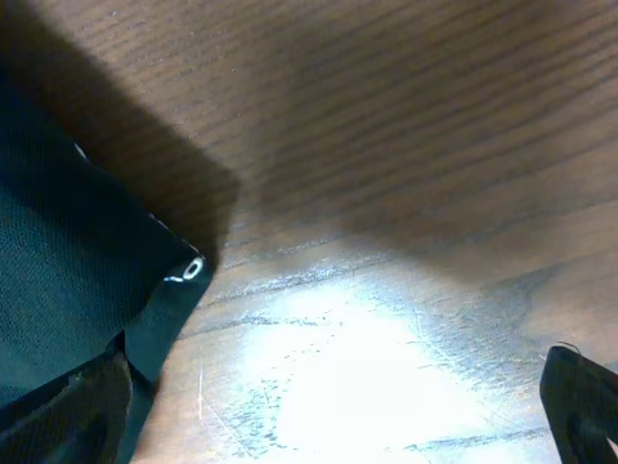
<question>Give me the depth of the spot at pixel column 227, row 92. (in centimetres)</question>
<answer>approximately 14.6 centimetres</answer>
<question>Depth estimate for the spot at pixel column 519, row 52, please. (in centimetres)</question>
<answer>approximately 12.4 centimetres</answer>
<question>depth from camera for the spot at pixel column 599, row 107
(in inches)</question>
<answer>approximately 4.8 inches</answer>
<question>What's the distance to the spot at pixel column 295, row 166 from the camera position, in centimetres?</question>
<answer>approximately 14.3 centimetres</answer>
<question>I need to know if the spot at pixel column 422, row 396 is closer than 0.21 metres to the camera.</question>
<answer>yes</answer>
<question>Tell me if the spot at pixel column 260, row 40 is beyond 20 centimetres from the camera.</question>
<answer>no</answer>
